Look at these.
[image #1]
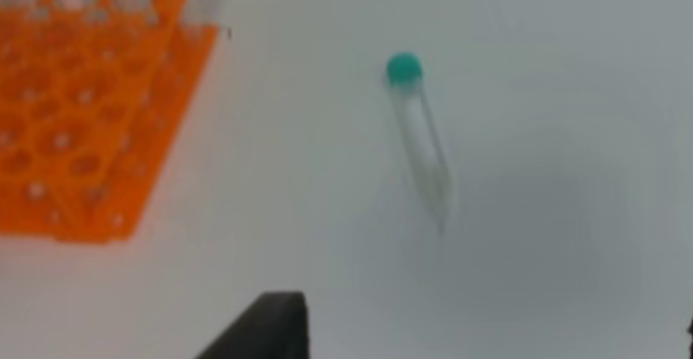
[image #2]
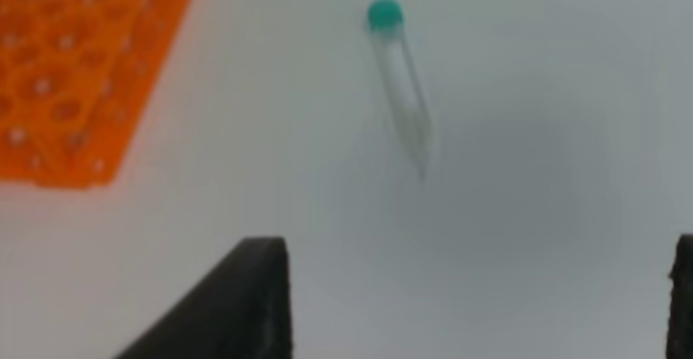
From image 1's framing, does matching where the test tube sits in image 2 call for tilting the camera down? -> yes
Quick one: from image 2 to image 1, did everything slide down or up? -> down
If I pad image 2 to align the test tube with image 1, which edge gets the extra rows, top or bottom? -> top
